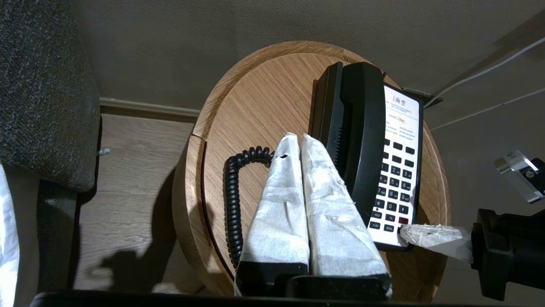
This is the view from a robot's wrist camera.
The range from the camera to pixel column 52, row 84 is 34.0 cm.
Of the two, pixel column 12, row 51 and pixel column 496, row 22, the farther is pixel column 496, row 22.
Of pixel column 101, row 40 and the black phone handset @ column 361, row 128, the one with the larger depth is pixel column 101, row 40.
Pixel column 52, row 179 sits 40.2 cm from the camera.
The depth of pixel column 40, row 35 is 29.7 cm.
